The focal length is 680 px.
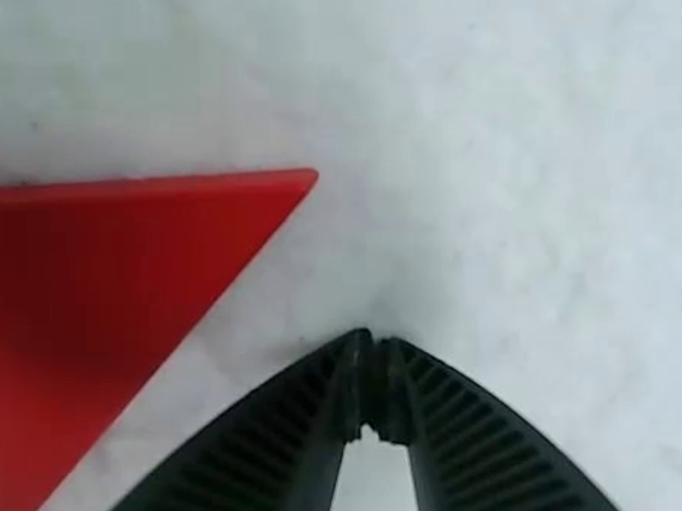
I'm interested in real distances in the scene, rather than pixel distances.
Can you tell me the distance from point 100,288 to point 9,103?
3.1 centimetres

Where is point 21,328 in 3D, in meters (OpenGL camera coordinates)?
(-0.053, -0.012, -0.120)

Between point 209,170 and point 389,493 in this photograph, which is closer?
point 209,170

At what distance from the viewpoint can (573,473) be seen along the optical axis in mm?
86

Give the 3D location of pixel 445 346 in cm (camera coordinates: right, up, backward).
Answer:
(1.8, -1.5, -11.4)

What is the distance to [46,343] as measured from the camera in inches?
4.75

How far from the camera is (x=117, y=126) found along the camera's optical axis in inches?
4.18

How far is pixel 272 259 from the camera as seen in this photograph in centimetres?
11.1

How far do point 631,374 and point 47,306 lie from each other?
3.84 inches

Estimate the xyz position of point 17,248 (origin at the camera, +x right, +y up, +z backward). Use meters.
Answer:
(-0.051, 0.001, -0.113)

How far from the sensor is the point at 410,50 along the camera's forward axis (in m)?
0.10

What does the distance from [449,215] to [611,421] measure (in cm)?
4.8

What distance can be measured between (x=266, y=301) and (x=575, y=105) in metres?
0.06

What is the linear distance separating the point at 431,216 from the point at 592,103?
29 mm

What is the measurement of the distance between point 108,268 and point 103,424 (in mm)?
32

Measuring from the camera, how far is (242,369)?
121 mm

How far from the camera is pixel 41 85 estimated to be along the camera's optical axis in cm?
10.5

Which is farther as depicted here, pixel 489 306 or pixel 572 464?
pixel 489 306

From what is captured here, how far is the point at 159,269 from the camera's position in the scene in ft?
0.37

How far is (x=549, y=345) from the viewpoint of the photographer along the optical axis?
111 mm
